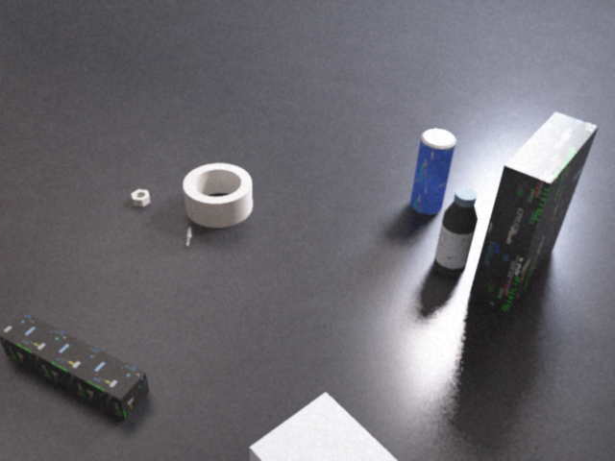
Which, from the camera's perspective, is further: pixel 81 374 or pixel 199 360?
pixel 199 360

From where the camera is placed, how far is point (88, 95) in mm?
1318

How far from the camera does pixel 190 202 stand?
99.8 cm

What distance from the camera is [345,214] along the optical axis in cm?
104.6

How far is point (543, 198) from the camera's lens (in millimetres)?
765

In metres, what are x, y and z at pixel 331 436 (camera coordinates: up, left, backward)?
(-0.224, -0.026, -0.703)

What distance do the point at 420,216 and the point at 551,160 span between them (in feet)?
0.961

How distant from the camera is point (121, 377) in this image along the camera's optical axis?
742mm

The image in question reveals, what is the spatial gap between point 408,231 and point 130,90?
0.682m

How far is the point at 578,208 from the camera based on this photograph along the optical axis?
107.8 centimetres

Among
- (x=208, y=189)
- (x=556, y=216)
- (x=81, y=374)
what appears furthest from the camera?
(x=208, y=189)

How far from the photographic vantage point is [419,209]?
1.046 m

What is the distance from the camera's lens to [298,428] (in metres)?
0.709

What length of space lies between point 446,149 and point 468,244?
155 millimetres

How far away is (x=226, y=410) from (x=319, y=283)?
0.241m

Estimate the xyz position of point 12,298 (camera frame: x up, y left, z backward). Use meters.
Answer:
(-0.092, 0.401, -0.883)

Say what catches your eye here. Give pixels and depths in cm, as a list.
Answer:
- nut (140, 198): 104.0 cm
- bottle (456, 233): 89.2 cm
- box (75, 364): 75.5 cm

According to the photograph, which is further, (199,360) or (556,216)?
(556,216)
